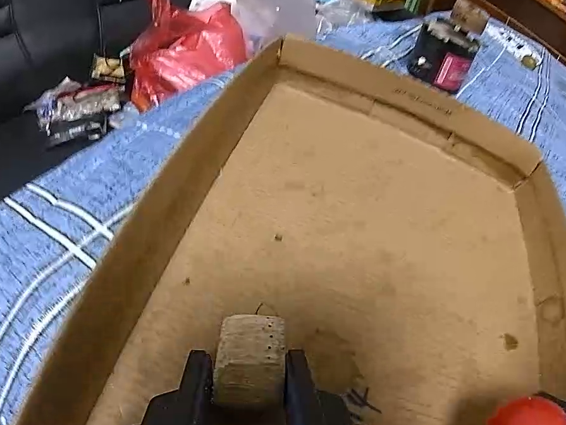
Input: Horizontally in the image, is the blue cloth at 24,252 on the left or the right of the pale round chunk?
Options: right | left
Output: left
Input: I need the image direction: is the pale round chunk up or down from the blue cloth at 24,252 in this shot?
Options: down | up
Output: down
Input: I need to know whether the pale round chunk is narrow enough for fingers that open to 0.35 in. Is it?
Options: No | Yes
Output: No
